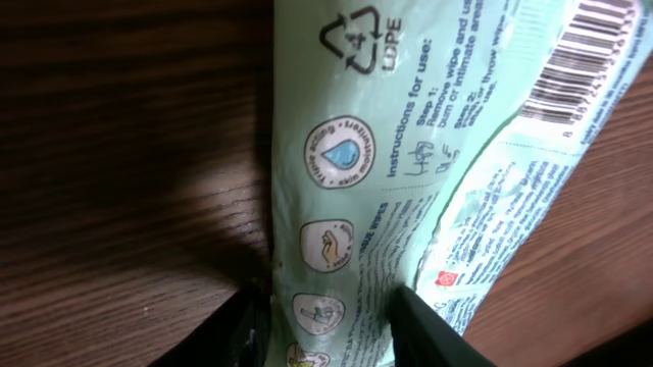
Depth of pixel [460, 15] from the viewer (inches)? 2.4 inches
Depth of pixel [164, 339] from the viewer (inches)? 3.9 inches
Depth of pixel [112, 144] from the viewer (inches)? 2.5 inches
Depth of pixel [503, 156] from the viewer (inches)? 3.6 inches
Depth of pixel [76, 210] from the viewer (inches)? 2.7 inches
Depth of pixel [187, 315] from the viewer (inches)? 3.8 inches
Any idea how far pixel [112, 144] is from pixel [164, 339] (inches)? 2.6 inches
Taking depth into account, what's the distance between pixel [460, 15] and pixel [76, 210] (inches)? 3.4 inches
